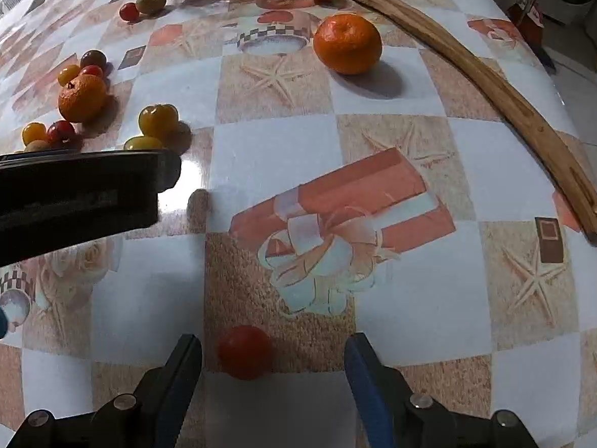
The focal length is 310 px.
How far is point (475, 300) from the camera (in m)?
0.119
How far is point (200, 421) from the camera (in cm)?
12.5
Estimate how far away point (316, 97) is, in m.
0.154
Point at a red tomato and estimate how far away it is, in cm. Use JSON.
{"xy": [245, 352], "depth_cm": 11.4}
